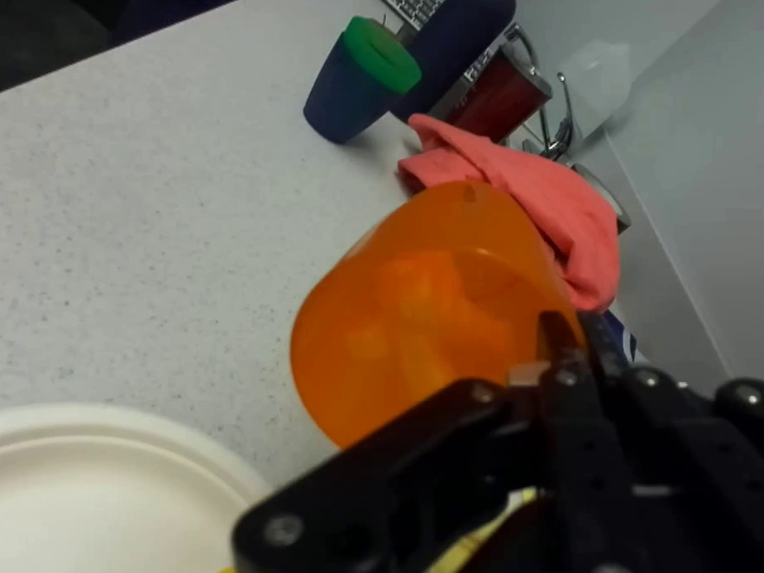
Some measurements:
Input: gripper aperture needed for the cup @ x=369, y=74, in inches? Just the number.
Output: 2.7
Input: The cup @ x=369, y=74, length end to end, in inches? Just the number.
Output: 4.5
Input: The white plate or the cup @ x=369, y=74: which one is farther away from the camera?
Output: cup
